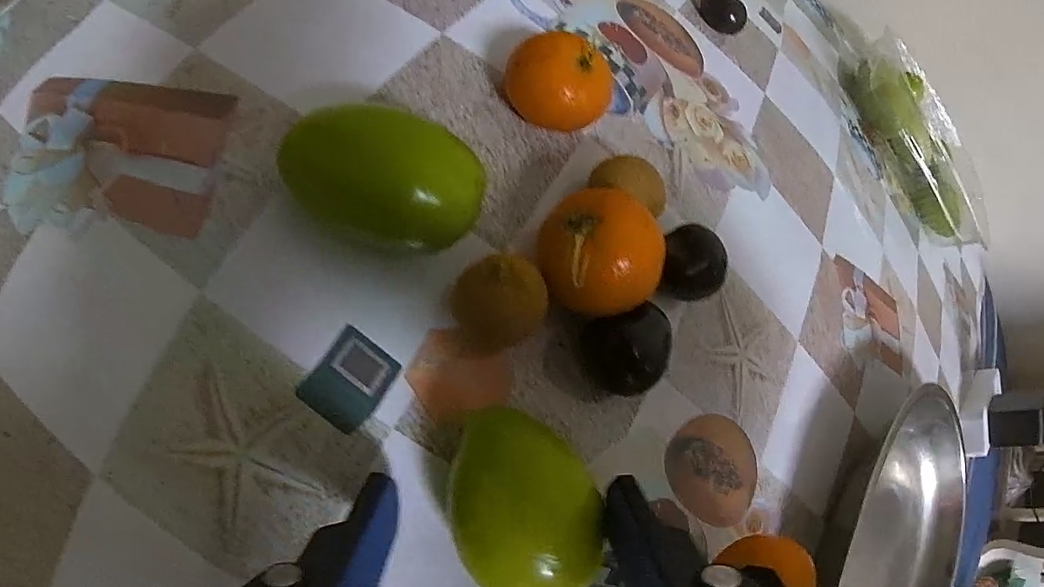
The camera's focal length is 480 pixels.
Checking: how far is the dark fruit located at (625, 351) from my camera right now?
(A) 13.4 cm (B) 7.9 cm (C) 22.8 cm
(A)
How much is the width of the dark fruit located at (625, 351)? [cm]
2.8 cm
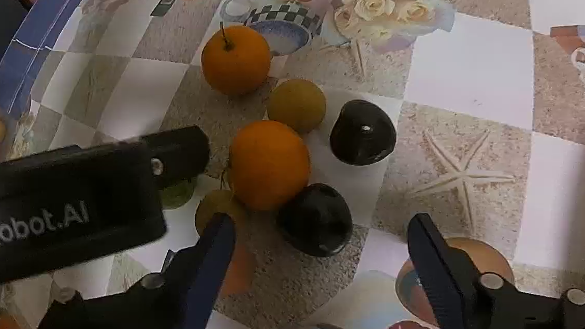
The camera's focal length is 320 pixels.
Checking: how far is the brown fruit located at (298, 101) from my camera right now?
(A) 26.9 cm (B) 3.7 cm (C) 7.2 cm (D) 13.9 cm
(D)
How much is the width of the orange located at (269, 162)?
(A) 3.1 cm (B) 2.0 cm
(A)
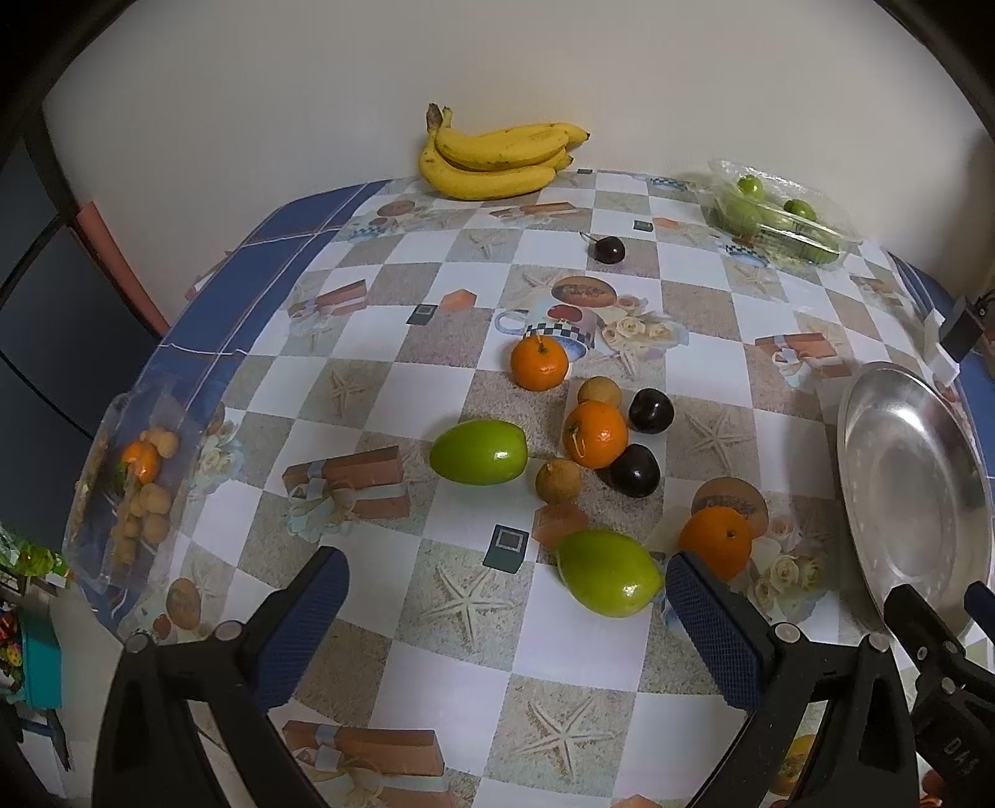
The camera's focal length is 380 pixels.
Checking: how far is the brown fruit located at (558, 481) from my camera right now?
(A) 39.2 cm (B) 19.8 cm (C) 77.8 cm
(B)
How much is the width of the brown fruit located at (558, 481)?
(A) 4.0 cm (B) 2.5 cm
(B)
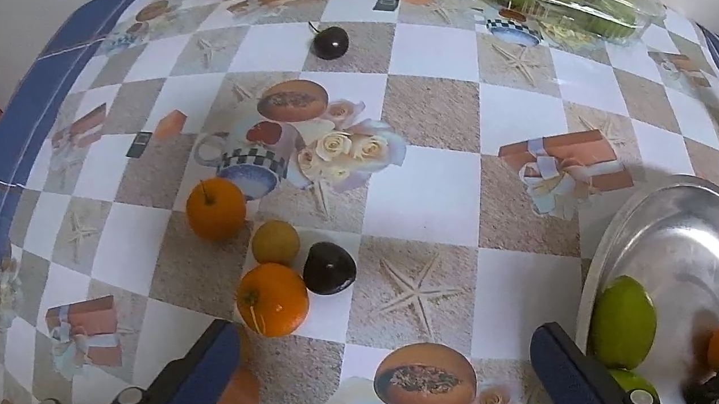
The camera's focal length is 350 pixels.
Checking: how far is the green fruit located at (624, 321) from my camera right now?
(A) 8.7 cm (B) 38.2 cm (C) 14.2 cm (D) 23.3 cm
(C)
